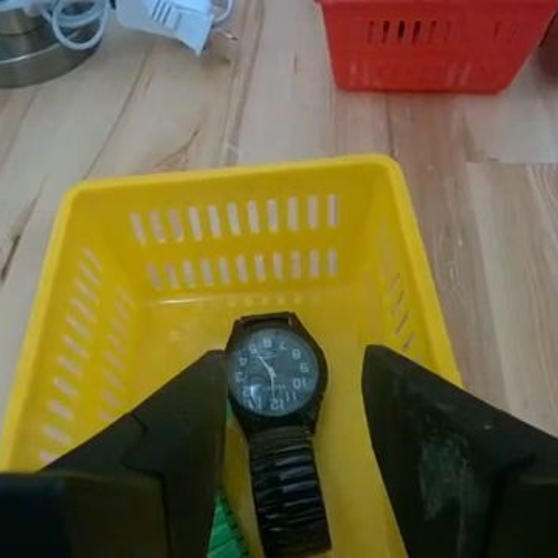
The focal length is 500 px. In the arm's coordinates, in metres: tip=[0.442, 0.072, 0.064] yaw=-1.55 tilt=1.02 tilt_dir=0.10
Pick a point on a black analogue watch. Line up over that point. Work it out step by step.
Black analogue watch: pixel (276, 377)
Where the gripper would land: (310, 450)
Offset right in the picture ≈ -0.009 m
Offset up in the picture ≈ 0.025 m
Picture right, in the arm's axes = (cos(yaw), sin(yaw)) = (cos(-1.55), sin(-1.55)) = (0.021, -1.000)
Picture up, in the arm's axes = (-sin(yaw), cos(yaw)) = (1.000, 0.021)
Move = offset right · picture right + offset up · picture up = -0.009 · (0.021, -1.000) + 0.025 · (1.000, 0.021) = (0.025, 0.010) m
Goal = tip + move = (0.442, 0.072) + (0.025, 0.010) = (0.467, 0.082) m
Length of the move = √(0.025² + 0.010²) = 0.027 m
Already lined up (within 0.02 m)? 0.027 ≥ 0.02, so no
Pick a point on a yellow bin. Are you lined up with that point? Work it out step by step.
Yellow bin: pixel (110, 247)
Where the gripper would land: (310, 450)
Offset right in the picture ≈ -0.068 m
Offset up in the picture ≈ 0.072 m
Picture right, in the arm's axes = (cos(yaw), sin(yaw)) = (cos(-1.55), sin(-1.55)) = (0.021, -1.000)
Picture up, in the arm's axes = (-sin(yaw), cos(yaw)) = (1.000, 0.021)
Move = offset right · picture right + offset up · picture up = -0.068 · (0.021, -1.000) + 0.072 · (1.000, 0.021) = (0.071, 0.070) m
Goal = tip + move = (0.442, 0.072) + (0.071, 0.070) = (0.513, 0.142) m
Length of the move = √(0.071² + 0.070²) = 0.100 m
Lined up (within 0.02 m)? 0.100 ≥ 0.02, so no
